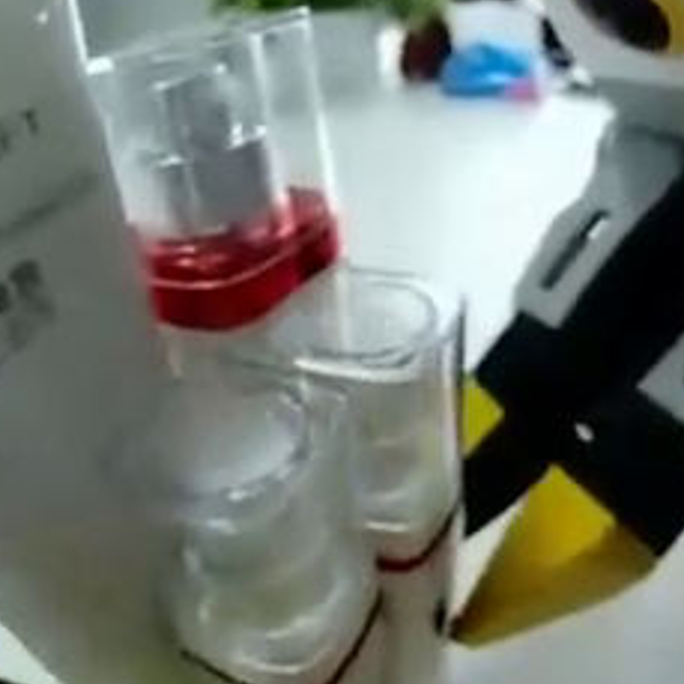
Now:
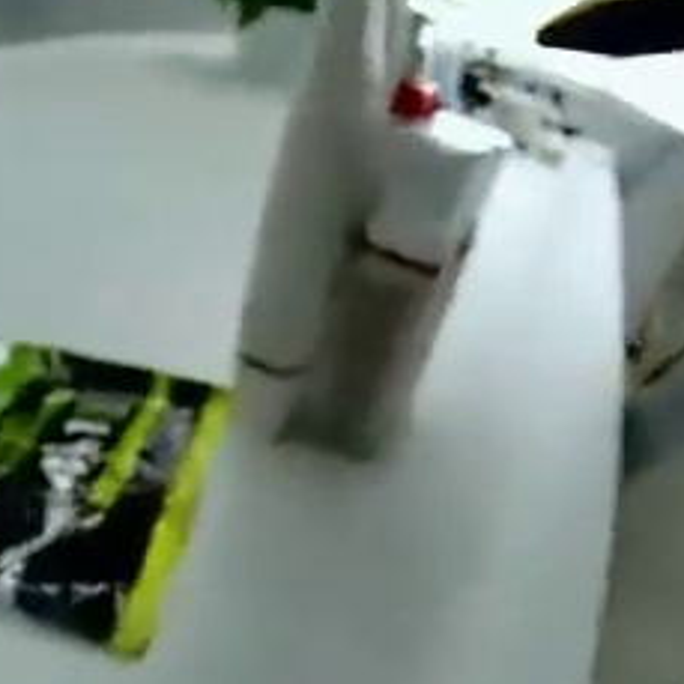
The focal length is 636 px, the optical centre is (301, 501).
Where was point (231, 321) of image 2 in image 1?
hidden
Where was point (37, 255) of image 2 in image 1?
out of view
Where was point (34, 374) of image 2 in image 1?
out of view
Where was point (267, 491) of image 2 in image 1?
out of view
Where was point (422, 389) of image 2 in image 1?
hidden
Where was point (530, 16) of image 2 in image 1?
out of view
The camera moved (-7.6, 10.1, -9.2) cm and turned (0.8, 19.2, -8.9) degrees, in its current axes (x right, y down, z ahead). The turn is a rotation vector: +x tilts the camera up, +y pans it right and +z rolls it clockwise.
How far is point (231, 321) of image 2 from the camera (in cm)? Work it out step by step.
Same point in image 1: hidden, so can't triangulate
Depth ≈ 28.9 cm
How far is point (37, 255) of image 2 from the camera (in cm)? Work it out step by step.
Same point in image 1: out of view, so can't triangulate
Depth ≈ 30.1 cm
